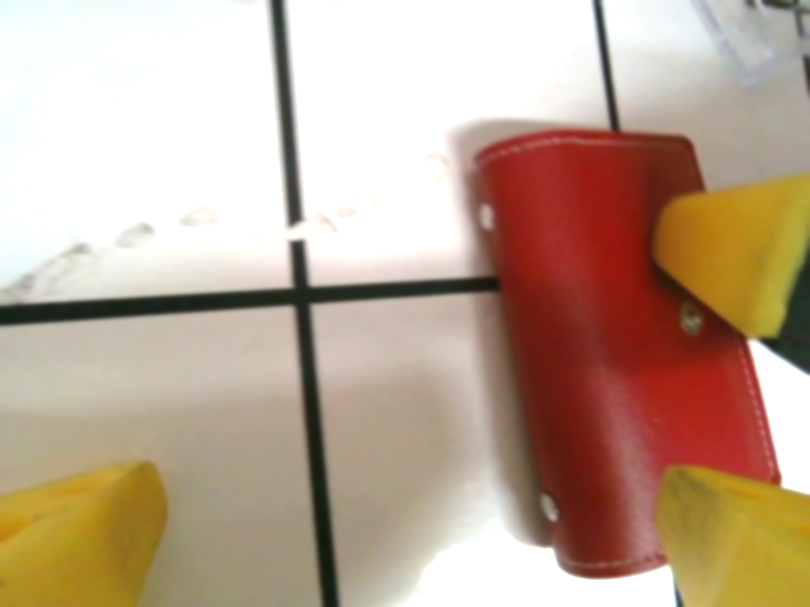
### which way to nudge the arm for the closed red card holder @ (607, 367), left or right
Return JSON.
{"result": "right"}

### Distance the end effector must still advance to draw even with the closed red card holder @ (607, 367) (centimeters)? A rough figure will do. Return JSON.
{"result_cm": 3}

